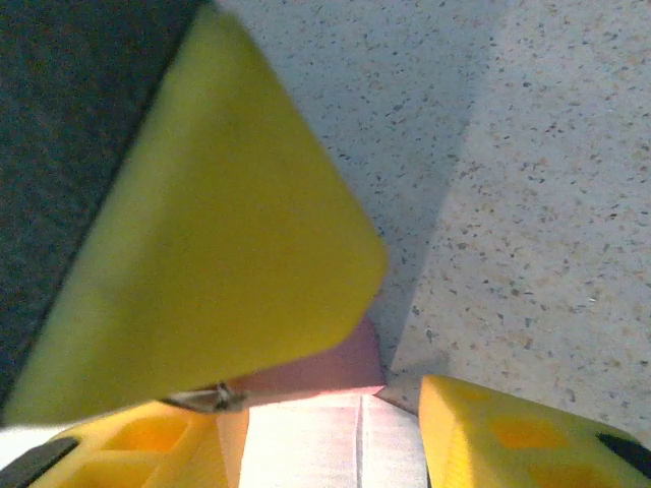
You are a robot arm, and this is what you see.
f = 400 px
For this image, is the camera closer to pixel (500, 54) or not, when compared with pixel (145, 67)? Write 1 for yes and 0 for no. 0
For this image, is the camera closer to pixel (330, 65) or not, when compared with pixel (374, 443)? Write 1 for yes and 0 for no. 0
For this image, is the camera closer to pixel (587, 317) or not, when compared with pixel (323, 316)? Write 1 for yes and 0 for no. 0
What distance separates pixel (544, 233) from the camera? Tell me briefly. Pixel (544, 233) lies at roughly 0.166 m from the camera.
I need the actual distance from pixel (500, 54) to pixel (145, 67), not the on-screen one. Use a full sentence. A string stretched from pixel (500, 54) to pixel (145, 67) would measure 0.224 m.
